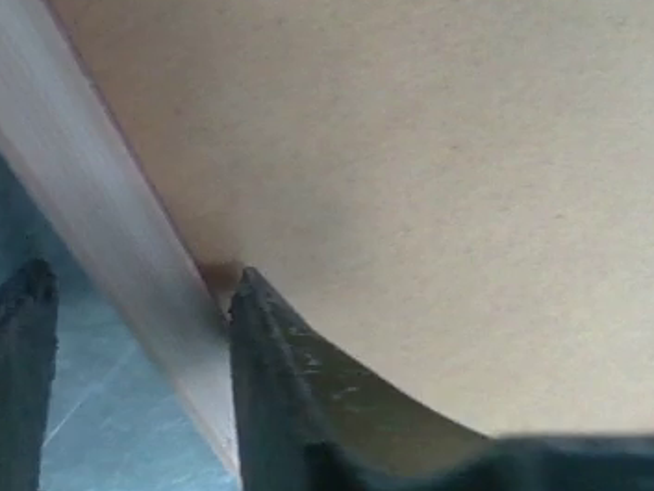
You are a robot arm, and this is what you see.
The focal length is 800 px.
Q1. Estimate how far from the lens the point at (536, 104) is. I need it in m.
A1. Around 0.162 metres

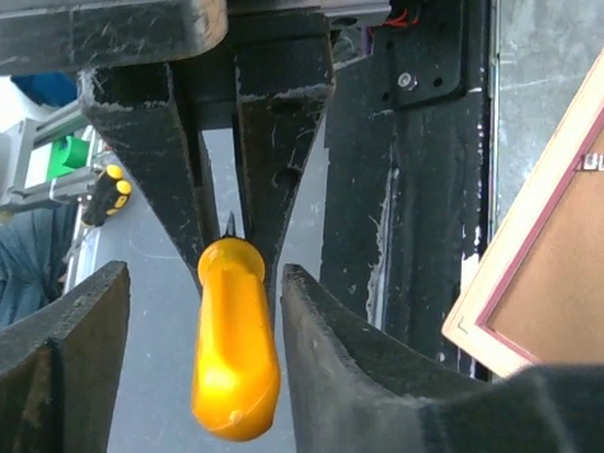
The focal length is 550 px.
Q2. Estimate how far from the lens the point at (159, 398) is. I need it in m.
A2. Around 0.522 metres

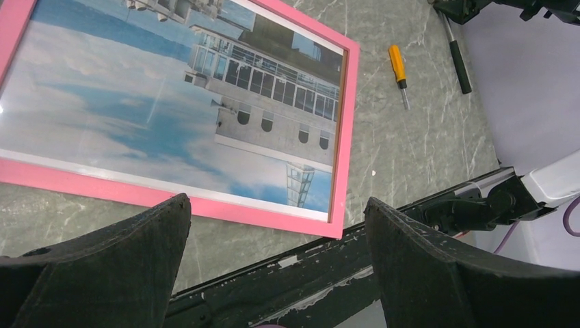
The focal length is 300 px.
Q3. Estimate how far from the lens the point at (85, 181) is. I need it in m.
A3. Around 0.304 metres

